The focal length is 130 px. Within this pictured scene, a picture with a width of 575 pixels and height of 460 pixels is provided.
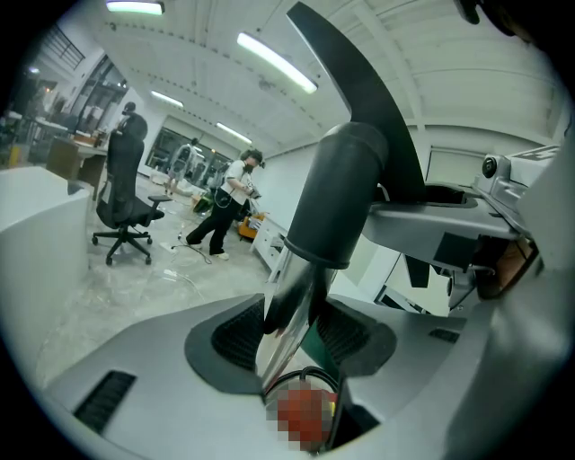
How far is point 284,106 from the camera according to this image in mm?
2008

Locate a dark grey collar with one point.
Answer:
[338, 198]

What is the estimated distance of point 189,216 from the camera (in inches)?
98.15

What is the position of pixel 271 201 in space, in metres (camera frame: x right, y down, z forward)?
(-0.475, -0.694, 3.578)

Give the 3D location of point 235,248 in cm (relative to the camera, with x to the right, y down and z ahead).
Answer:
(-95.4, 37.1, 230.5)

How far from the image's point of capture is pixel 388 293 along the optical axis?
5.129 feet

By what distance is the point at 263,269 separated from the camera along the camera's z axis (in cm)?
207.7

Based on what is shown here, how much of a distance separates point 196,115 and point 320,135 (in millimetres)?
4219

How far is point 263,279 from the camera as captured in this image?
5.803 feet

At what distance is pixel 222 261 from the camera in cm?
167.4

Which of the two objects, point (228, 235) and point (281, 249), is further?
point (228, 235)

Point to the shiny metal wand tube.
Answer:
(292, 302)

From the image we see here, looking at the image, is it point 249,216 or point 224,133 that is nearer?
point 249,216

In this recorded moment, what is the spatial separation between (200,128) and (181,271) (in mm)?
4866

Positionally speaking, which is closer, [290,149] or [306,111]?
[306,111]

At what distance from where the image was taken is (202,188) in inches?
161.71

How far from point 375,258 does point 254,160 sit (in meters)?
1.868

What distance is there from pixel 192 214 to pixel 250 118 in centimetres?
305.0

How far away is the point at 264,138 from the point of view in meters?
3.855
